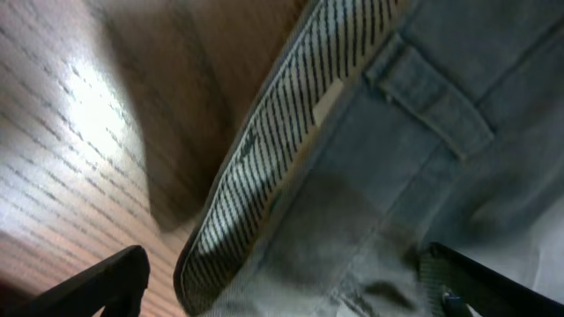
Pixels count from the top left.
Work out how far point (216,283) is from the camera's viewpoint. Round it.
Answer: 9cm
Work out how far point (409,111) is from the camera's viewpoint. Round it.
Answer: 8cm
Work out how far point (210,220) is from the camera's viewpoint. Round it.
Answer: 9cm
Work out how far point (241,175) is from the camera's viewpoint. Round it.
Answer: 9cm
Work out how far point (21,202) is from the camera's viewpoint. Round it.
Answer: 9cm
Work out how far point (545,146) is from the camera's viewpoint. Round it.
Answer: 9cm
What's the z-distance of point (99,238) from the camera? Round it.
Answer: 10cm
